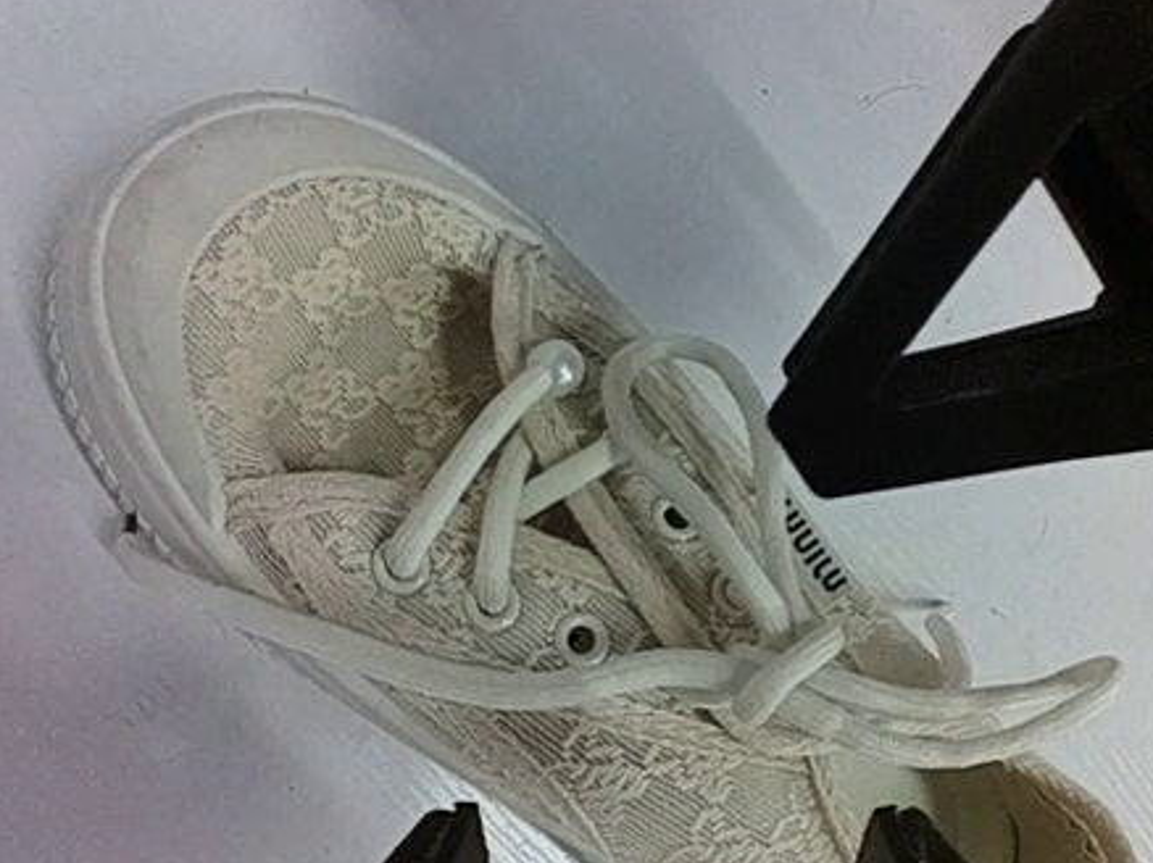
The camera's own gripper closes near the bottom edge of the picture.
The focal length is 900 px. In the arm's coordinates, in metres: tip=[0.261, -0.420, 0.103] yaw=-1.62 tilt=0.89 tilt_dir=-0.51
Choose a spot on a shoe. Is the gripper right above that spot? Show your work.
Shoe: pixel (383, 435)
Spot straight below the gripper: (552, 797)
Gap right in the picture ≈ -0.027 m
Gap up in the picture ≈ 0.061 m
Picture right, in the arm's axes = (cos(yaw), sin(yaw)) = (cos(-1.62), sin(-1.62)) = (-0.049, -0.999)
Picture up, in the arm's axes = (-sin(yaw), cos(yaw)) = (0.999, -0.049)
Move = gap right × picture right + gap up × picture up = -0.027 × (-0.049, -0.999) + 0.061 × (0.999, -0.049) = (0.062, 0.024) m
New position = tip + move = (0.261, -0.420) + (0.062, 0.024) = (0.323, -0.396) m
Length of the move = √(0.062² + 0.024²) = 0.066 m
Lined up (within 0.02 m)? 0.066 ≥ 0.02, so no
